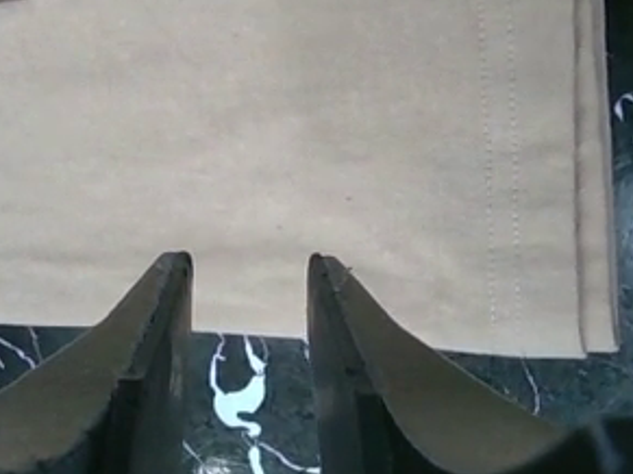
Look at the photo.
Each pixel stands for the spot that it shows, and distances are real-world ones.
| pixel (349, 342)–pixel (464, 22) distance | 125mm |
| depth order pixel (31, 429) vs pixel (14, 266) - farther | pixel (14, 266) |
| lens-to-pixel (464, 22) distance | 205mm |
| depth reading for pixel (92, 412) | 81mm |
| less depth (pixel (3, 77) vs pixel (349, 342)) | pixel (349, 342) |
| measured depth of pixel (231, 307) | 268mm |
